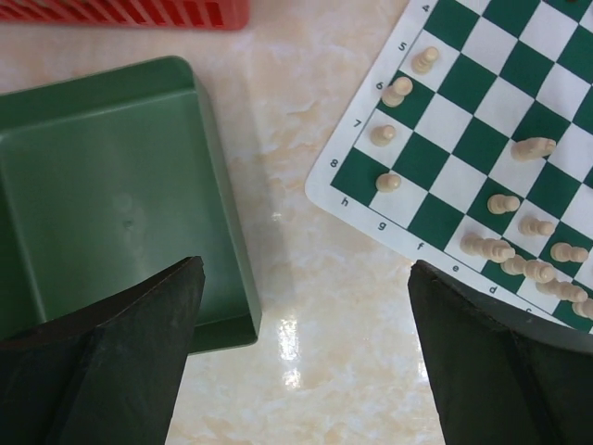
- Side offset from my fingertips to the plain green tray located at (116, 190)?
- left 15.4 cm
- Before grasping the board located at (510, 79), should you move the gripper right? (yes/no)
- yes
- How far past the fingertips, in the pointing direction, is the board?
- 20.5 cm
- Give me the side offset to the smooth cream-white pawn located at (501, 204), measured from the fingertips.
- right 15.8 cm
